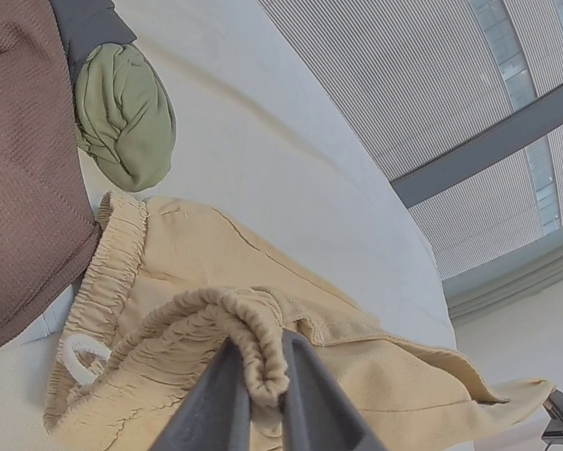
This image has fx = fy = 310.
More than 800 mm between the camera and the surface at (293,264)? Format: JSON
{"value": false}
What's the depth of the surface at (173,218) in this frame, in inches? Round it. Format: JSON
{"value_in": 9}
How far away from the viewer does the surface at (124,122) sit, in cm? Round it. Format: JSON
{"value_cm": 21}
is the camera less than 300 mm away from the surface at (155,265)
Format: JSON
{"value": true}
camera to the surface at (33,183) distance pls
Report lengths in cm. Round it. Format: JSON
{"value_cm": 14}
